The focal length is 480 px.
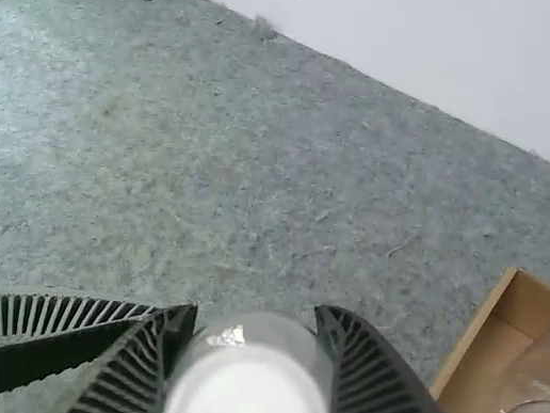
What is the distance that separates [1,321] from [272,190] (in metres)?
0.244

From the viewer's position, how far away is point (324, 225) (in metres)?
0.356

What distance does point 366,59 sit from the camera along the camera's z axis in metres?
0.484

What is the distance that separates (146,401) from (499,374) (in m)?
0.269

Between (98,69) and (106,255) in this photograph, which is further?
(98,69)

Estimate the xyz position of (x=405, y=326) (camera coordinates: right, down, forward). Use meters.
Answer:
(0.085, 0.078, 0.311)

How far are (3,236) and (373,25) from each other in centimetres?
36.1

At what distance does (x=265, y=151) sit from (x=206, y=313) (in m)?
0.151

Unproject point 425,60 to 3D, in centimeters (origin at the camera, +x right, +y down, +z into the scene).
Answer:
(13.9, -13.5, 44.7)

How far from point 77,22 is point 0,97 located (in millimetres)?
122

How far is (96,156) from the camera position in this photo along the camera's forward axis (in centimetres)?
38.3

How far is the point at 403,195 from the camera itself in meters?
0.382

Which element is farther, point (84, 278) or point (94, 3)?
point (94, 3)

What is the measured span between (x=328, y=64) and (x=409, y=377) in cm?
42.4

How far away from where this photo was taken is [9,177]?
366 mm

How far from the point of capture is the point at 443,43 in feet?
1.398

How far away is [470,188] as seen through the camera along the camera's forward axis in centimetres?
39.1

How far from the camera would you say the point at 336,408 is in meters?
0.090

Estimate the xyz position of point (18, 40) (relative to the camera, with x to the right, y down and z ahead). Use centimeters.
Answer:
(-24.8, -16.1, 47.2)

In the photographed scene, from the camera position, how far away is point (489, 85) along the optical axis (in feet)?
1.379
